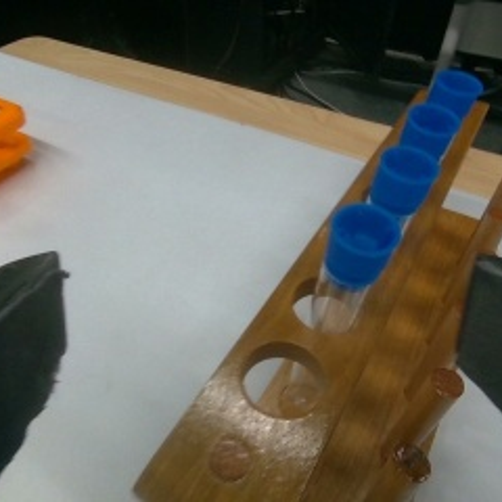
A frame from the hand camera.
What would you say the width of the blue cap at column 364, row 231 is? Approx. 1.4 cm.
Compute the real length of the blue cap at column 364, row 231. Approx. 2.1 cm.
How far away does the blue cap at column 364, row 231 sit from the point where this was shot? Approx. 11.1 cm.
